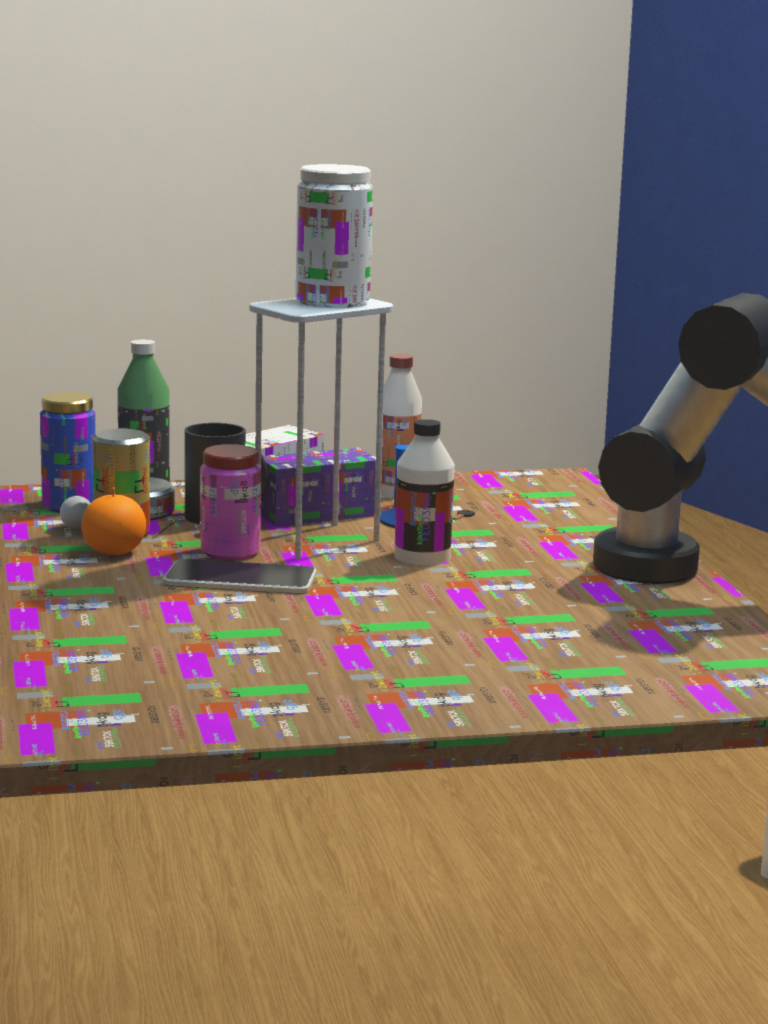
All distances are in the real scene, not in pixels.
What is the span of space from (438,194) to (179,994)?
9.937 feet

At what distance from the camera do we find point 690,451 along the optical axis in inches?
79.80

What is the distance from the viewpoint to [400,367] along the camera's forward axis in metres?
2.327

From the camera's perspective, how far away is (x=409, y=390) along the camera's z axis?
2.332 meters

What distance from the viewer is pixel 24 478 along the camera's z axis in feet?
15.769

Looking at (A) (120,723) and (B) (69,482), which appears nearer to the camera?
(A) (120,723)

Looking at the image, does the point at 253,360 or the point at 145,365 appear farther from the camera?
the point at 253,360

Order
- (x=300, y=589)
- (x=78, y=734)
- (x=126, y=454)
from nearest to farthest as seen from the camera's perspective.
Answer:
(x=78, y=734) → (x=300, y=589) → (x=126, y=454)

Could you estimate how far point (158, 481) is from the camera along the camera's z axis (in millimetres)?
2273

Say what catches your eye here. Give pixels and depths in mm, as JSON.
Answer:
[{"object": "ball", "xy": [73, 511], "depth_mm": 2164}]

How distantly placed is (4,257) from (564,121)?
5.973ft

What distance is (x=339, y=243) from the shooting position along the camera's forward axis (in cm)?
204.0

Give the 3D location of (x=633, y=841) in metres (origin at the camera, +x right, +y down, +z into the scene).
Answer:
(0.462, 0.611, 3.385)

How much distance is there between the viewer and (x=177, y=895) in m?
3.137

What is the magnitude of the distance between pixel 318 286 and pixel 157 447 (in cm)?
36.9

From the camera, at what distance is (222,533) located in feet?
6.804

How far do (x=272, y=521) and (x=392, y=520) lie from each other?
148mm

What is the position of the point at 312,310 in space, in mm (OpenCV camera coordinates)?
(-80, -226, 2048)
